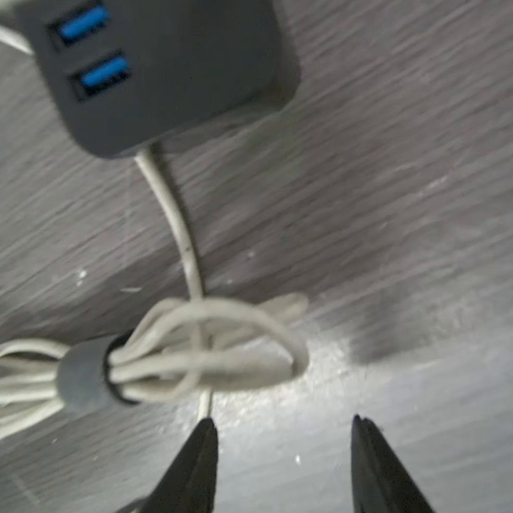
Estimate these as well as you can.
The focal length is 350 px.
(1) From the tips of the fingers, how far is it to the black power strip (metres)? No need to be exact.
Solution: Around 0.09 metres
